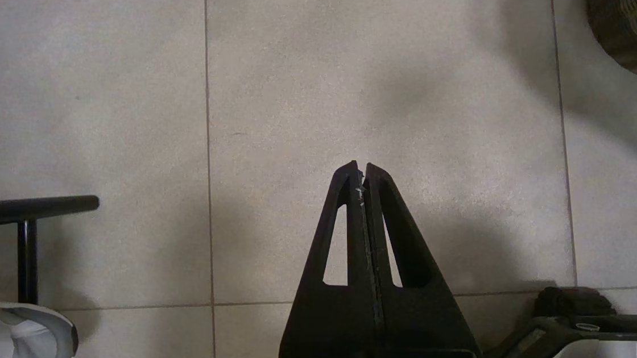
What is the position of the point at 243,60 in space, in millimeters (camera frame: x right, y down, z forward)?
(-124, -198, 624)

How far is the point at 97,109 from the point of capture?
24.87 inches

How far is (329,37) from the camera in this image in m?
0.619

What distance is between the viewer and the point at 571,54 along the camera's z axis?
59.5 centimetres

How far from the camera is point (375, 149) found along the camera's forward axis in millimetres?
605

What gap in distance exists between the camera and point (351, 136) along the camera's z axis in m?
0.608

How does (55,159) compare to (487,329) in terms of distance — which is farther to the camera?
(55,159)

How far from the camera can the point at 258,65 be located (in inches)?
24.51

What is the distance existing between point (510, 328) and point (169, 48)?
0.722 metres

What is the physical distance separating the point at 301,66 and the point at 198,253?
0.352 m

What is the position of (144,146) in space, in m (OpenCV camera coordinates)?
(-0.288, -0.054, 0.624)

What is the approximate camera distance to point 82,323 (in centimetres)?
61.6

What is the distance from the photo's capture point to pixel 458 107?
1.972 feet

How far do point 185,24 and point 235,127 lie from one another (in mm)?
195

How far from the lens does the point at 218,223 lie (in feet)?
2.003

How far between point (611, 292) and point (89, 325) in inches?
33.57

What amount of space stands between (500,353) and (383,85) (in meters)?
0.419

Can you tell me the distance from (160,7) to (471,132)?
559mm

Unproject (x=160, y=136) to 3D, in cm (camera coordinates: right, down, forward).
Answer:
(-26.2, -7.2, 62.4)
